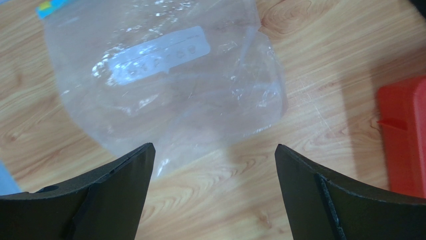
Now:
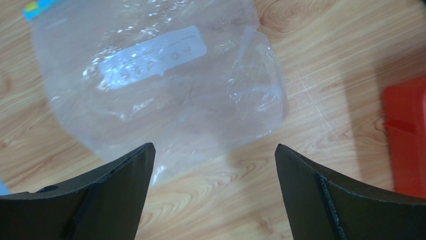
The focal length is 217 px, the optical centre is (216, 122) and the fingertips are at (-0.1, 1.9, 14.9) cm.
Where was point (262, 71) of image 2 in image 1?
[263, 70]
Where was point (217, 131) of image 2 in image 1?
[219, 126]
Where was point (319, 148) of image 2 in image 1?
[316, 145]
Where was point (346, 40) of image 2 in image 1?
[342, 42]
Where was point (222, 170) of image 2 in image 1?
[223, 165]
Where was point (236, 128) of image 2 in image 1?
[237, 123]
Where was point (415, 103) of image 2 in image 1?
[407, 102]
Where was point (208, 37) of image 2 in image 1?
[211, 36]
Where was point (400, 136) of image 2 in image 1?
[394, 134]
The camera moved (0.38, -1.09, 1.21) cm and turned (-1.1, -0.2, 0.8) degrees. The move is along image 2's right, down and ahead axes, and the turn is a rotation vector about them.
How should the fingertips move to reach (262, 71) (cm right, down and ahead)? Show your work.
In image 1: (263, 70)
Lens distortion: small
With the camera's turn undone = (263, 70) rotated by (1.1, 0.2, -0.8) degrees = (263, 65)
Disparity in y = 65 - 71 = -6 px, too small to triangulate
Estimated depth ≈ 26.8 cm
Right of the camera ≈ 5.8 cm
Down from the camera ≈ -6.2 cm
Offset = (right, down, depth) - fingertips = (5.8, -6.2, 26.8) - (-0.1, 1.9, 14.9) = (5.9, -8.1, 11.9) cm
Between the fingers? no
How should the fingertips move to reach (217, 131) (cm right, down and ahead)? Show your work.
In image 1: (219, 126)
Lens distortion: small
With the camera's turn undone = (219, 126) rotated by (1.1, 0.2, -0.8) degrees = (220, 122)
Disparity in y = 122 - 131 = -9 px, too small to triangulate
Estimated depth ≈ 28.8 cm
Right of the camera = (x - centre x) · depth / focal length = (217 - 216) · 28.8 / 217 = 0.1 cm
Down from the camera = (y - centre y) · depth / focal length = (131 - 122) · 28.8 / 217 = 1.2 cm
Offset = (right, down, depth) - fingertips = (0.1, 1.2, 28.8) - (-0.1, 1.9, 14.9) = (0.2, -0.7, 13.9) cm
Between the fingers? no
